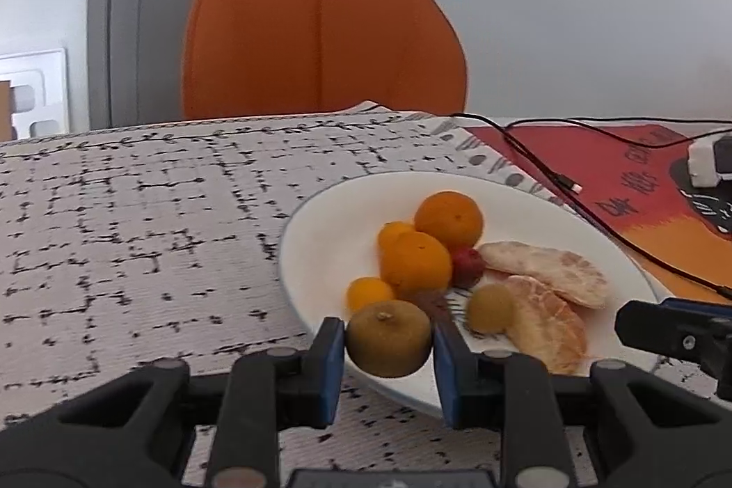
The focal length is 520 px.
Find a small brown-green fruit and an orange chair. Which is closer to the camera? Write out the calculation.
Small brown-green fruit: at (491, 308), depth: about 26.3 cm
Orange chair: at (321, 35), depth: about 78.2 cm
Depths: 26.3 < 78.2
Closer: small brown-green fruit
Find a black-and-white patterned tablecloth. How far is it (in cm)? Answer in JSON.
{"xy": [49, 230], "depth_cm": 27.4}
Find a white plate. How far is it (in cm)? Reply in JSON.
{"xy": [328, 223], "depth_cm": 29.1}
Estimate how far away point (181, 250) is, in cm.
28.6
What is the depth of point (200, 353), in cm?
22.6
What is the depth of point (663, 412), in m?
0.08
